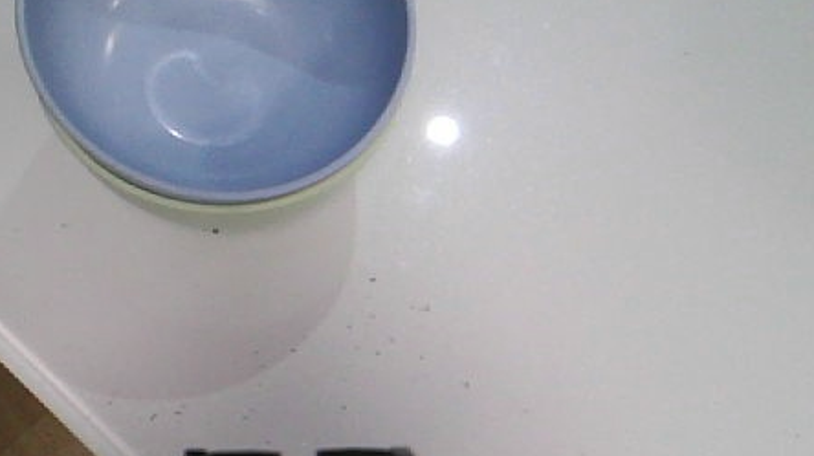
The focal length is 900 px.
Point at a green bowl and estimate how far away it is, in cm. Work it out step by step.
Pixel: (184, 198)
Opposite edges: (19, 32), (409, 32)
Span in the image = 409 - 19 = 390 px
Physical span ≈ 13.4 cm
Depth = focal length · physical span / span in the image = 900 · 13.4 / 390 = 30.9 cm
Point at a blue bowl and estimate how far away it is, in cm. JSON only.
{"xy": [215, 19], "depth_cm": 36.7}
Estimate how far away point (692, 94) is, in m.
0.392
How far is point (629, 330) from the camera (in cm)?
35.0
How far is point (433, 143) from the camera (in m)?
0.379
